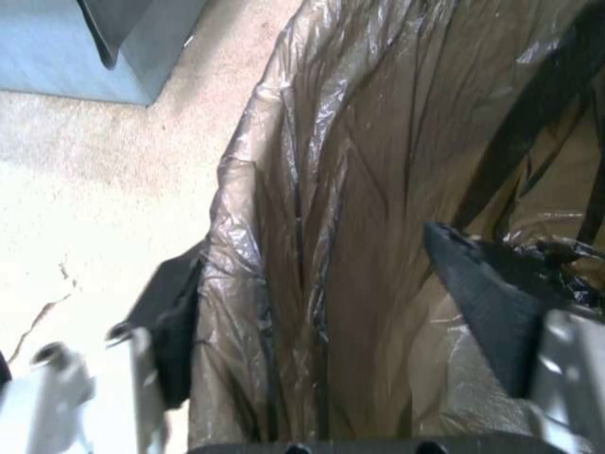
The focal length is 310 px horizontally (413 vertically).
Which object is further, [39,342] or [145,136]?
[145,136]

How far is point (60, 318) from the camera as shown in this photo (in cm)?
39.7

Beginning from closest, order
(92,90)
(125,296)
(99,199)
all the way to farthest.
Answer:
1. (125,296)
2. (99,199)
3. (92,90)

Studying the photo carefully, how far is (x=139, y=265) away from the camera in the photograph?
0.405m

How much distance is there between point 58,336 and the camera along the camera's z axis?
39.1 cm

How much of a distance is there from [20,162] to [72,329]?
295mm

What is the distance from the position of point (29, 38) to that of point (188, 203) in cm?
31.9

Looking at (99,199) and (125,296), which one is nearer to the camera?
(125,296)

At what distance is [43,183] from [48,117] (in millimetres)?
127

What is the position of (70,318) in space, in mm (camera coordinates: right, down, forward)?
(-295, 83, 394)

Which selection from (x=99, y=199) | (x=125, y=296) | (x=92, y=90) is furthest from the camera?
(x=92, y=90)

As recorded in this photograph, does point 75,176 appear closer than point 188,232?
No

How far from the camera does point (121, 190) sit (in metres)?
0.457

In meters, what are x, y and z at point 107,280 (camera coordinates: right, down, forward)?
(-0.253, 0.048, 0.403)

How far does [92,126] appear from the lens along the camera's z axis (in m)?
0.522

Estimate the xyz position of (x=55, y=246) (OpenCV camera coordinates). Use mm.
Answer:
(-351, 15, 440)

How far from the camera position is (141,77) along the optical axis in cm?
47.9

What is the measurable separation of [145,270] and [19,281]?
19.1 cm

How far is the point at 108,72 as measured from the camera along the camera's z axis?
1.552 feet

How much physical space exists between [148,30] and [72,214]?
23.7cm

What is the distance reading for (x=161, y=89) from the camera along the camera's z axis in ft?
1.728

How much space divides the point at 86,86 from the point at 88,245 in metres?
0.227

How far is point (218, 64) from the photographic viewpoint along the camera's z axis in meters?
0.518
